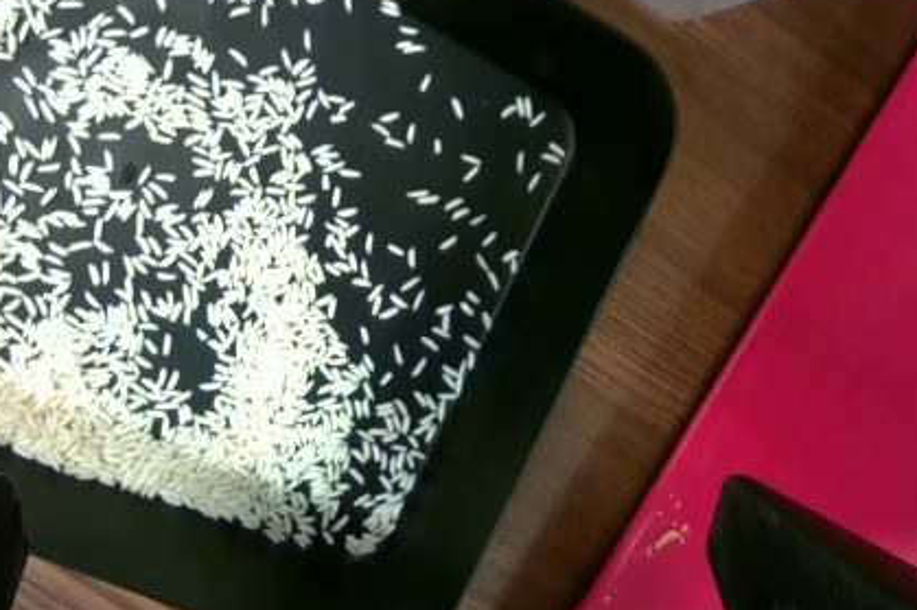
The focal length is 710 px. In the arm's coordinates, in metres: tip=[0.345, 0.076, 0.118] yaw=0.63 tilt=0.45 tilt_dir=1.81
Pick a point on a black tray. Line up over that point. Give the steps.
Black tray: pixel (316, 600)
Spot straight below the gripper: (295, 353)
Offset right in the image ≈ 0.006 m
Offset up in the image ≈ -0.072 m
Image right, in the arm's axes = (cos(yaw), sin(yaw)) = (cos(0.63), sin(0.63)) = (0.808, 0.589)
Image up, in the arm's axes = (-sin(yaw), cos(yaw)) = (-0.589, 0.808)
Move = offset right × image right + offset up × image up = 0.006 × (0.808, 0.589) + (-0.072) × (-0.589, 0.808) = (0.047, -0.055) m
Target = tip + move = (0.345, 0.076) + (0.047, -0.055) = (0.392, 0.021) m
Distance to move = √(0.047² + (-0.055)²) = 0.072 m
Lined up to begin with (within 0.02 m)? 0.072 ≥ 0.02, so no
